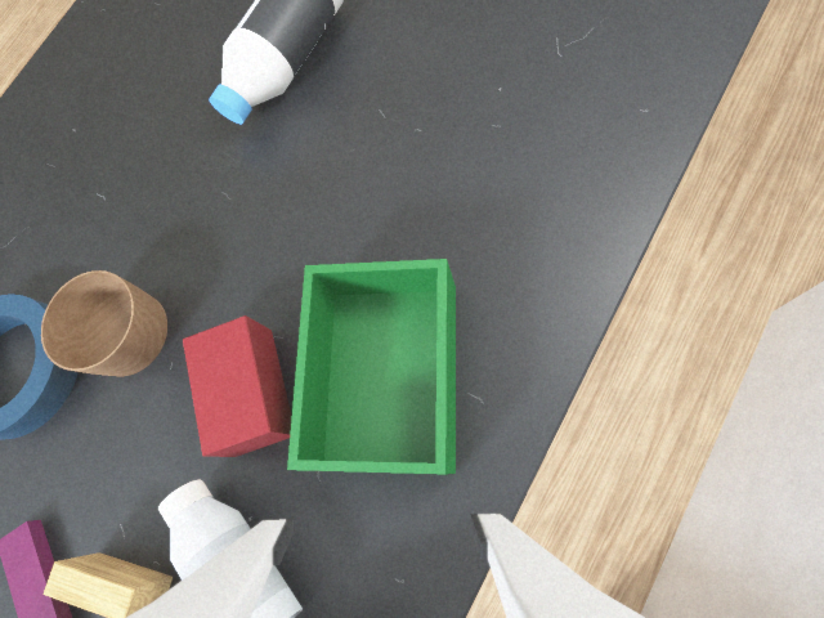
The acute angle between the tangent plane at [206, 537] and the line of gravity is 63 degrees.
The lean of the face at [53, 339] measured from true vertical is 2 degrees.
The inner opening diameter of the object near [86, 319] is 3 inches.
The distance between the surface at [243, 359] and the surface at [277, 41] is 10 inches.
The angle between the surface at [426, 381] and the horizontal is 0 degrees.
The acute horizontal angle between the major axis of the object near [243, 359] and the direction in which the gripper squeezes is 74 degrees.
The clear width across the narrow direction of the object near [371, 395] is 3 inches.
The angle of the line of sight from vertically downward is 20 degrees.
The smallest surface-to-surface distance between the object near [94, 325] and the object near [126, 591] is 5 inches.
